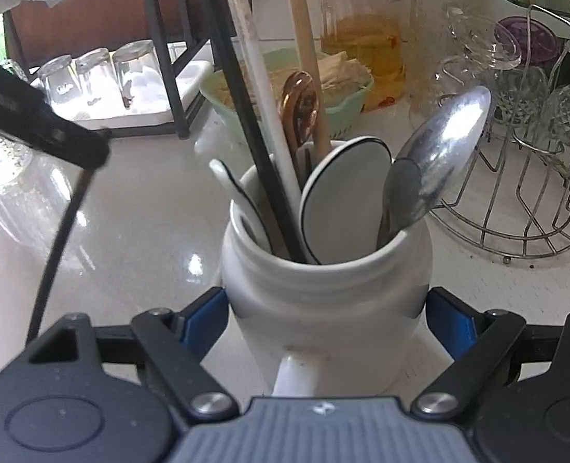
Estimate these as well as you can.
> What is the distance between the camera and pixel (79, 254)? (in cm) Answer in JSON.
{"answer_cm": 30.1}
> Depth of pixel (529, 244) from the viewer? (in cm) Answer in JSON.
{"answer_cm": 25.5}
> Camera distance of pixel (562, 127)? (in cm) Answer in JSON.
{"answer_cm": 25.7}
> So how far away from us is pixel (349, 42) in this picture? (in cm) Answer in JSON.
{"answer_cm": 36.6}
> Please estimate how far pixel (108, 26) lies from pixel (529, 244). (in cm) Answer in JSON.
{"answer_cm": 52.0}
